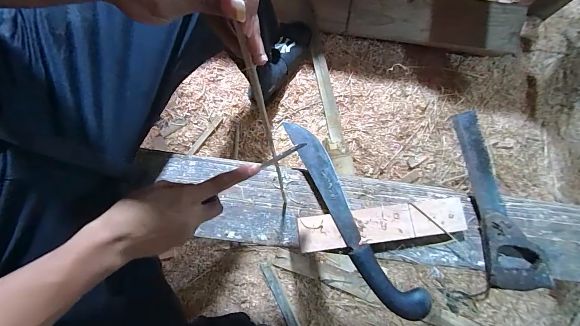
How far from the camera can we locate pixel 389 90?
3.060 ft

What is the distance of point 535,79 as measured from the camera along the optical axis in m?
1.092

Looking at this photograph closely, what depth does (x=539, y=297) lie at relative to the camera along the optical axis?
1.008 metres

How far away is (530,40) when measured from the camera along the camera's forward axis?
46.24 inches

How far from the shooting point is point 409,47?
38.92 inches

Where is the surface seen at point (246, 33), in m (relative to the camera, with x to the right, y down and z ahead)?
(-0.031, -0.092, 0.209)

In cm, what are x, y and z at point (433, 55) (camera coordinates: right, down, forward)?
(49.5, -37.2, 101.9)

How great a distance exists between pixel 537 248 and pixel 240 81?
80.4cm

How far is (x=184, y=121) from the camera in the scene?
92.5 cm

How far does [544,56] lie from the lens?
1169 mm

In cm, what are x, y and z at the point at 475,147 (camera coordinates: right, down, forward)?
(31.3, -2.6, 49.9)

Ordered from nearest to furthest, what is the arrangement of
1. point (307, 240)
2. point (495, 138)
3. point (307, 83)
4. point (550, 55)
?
1. point (307, 240)
2. point (307, 83)
3. point (495, 138)
4. point (550, 55)

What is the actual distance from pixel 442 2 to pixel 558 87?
2.249ft

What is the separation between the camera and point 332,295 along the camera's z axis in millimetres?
964

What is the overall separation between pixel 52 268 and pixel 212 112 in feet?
2.242

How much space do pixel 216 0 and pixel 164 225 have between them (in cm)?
23.7

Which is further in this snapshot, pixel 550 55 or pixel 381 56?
pixel 550 55

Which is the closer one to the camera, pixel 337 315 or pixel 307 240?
pixel 307 240

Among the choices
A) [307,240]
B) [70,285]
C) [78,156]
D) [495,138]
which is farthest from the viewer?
[495,138]

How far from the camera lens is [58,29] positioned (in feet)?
1.192

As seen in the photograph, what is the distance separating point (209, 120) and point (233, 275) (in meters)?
0.506

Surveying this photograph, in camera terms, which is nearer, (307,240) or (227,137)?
(307,240)

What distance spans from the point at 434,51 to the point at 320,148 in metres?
0.791
